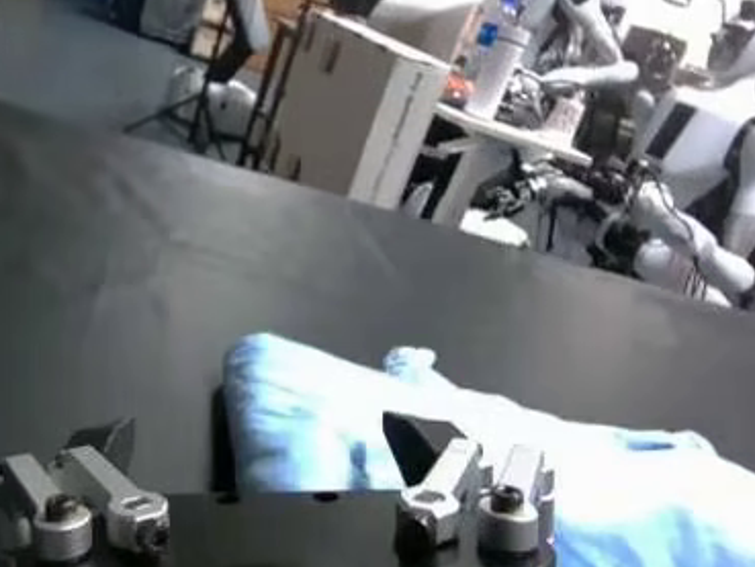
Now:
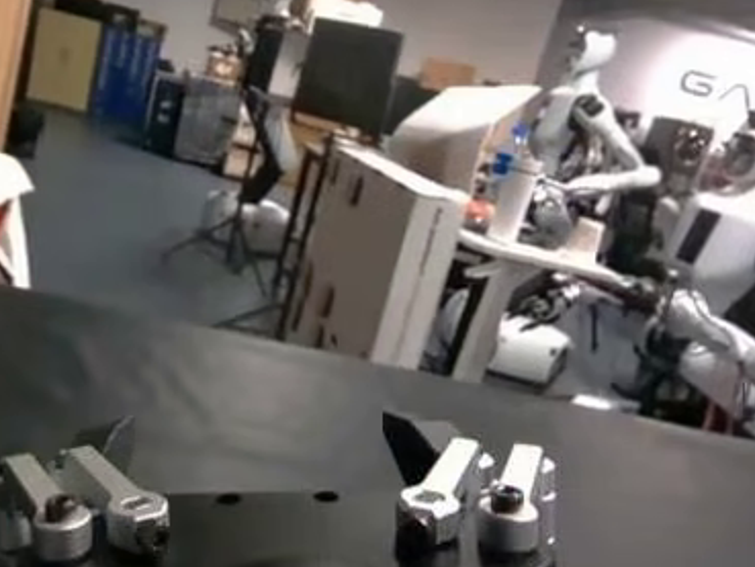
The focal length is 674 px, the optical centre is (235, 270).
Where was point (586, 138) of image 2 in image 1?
[568, 29]
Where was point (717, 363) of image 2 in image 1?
[672, 257]
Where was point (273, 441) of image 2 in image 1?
[239, 255]
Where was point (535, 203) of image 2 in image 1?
[510, 93]
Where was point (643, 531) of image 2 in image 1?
[627, 372]
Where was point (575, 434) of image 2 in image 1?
[556, 287]
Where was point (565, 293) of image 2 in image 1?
[532, 185]
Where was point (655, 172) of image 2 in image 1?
[633, 68]
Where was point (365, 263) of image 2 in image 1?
[336, 133]
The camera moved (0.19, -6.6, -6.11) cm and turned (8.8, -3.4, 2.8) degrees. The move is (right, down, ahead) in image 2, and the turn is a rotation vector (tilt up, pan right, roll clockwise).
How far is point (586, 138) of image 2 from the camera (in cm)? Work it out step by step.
Same point in image 1: (568, 29)
Lens distortion: small
Corrected for the turn = (568, 29) rotated by (-8.8, 3.4, -2.8) degrees = (594, 119)
Parallax in y = 119 - 138 = -19 px
Pixels from centre = 119 - 270 = -151 px
Depth = (focal length * move down - pixels from centre * move ahead) / parallax = (674 * (-6.6) - (-151) * (-6.11)) / (-19) = (-4448.4 - 922.61) / (-19) = -5371.01 / (-19) = 282.7 cm
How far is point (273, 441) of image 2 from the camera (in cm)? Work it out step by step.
Same point in image 1: (239, 255)
Lens distortion: small
Corrected for the turn = (239, 255) rotated by (-8.8, 3.4, -2.8) degrees = (281, 358)
Parallax in y = 358 - 441 = -83 px
Pixels from centre = 358 - 270 = 88 px
Depth = (focal length * move down - pixels from centre * move ahead) / parallax = (674 * (-6.6) - 88 * (-6.11)) / (-83) = (-4448.4 - (-537.68)) / (-83) = -3910.72 / (-83) = 47.1 cm
